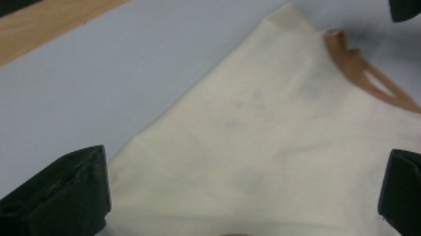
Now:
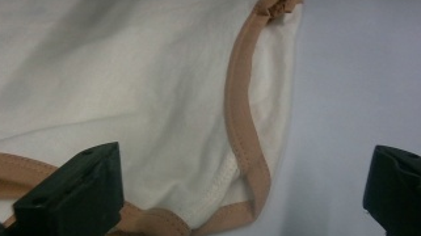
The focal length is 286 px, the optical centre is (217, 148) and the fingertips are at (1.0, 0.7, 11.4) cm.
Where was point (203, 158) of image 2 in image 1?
out of view
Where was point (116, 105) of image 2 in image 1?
[330, 217]
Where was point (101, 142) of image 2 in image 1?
out of view
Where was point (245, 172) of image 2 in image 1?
out of view
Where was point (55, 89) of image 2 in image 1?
[280, 186]
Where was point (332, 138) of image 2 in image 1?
out of view
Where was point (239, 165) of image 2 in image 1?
out of view
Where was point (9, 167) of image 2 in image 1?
out of view
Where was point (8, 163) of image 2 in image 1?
out of view
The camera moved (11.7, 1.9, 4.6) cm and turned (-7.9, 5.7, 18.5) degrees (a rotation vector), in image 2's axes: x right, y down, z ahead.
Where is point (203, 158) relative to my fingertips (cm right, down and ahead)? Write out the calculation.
In image 1: out of view, so can't triangulate
Depth ≈ 13.7 cm
Right of the camera = (x − centre x) × depth ÷ focal length = (203 − 217) × 13.7 ÷ 286 = -0.7 cm
Down from the camera = (y − centre y) × depth ÷ focal length = (158 − 148) × 13.7 ÷ 286 = 0.5 cm
From the fingertips = (right, down, depth) − fingertips = (-0.7, 0.5, 13.7) − (1.0, 0.7, 11.4) = (-1.7, -0.2, 2.3) cm
Between the fingers? no
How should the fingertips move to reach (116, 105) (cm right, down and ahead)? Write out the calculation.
In image 1: (330, 217)
Lens distortion: small
Corrected for the turn = (330, 217) rotated by (7.9, -5.7, -18.5) degrees = (306, 143)
Shift in x = 306 − 116 = 190 px
Pixels from centre = 306 − 217 = 89 px
Depth = (focal length × move right − pixels from centre × move ahead) ÷ shift = (286 × 11.7 − 89 × 4.6) ÷ 190 = (3346.2 − 409.4) ÷ 190 = 2936.8 ÷ 190 = 15.5 cm
Right of the camera = (x − centre x) × depth ÷ focal length = (116 − 217) × 15.5 ÷ 286 = -5.5 cm
Down from the camera = (y − centre y) × depth ÷ focal length = (105 − 148) × 15.5 ÷ 286 = -2.3 cm
From the fingertips = (right, down, depth) − fingertips = (-5.5, -2.3, 15.5) − (1.0, 0.7, 11.4) = (-6.5, -3.0, 4.1) cm
Between the fingers? no
